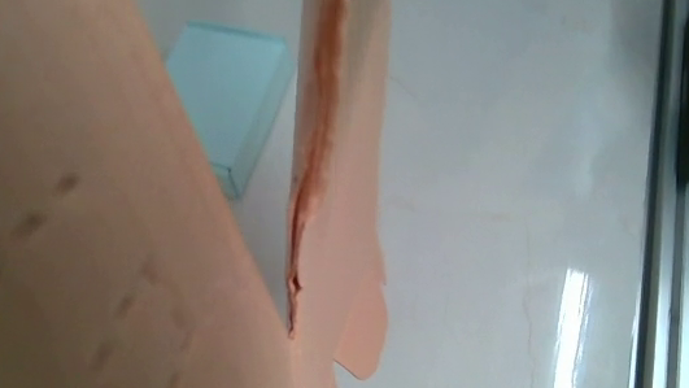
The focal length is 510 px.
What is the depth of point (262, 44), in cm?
47.0
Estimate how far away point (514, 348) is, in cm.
40.3
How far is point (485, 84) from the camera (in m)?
0.492
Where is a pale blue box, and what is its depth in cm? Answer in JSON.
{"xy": [231, 74], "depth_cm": 46.0}
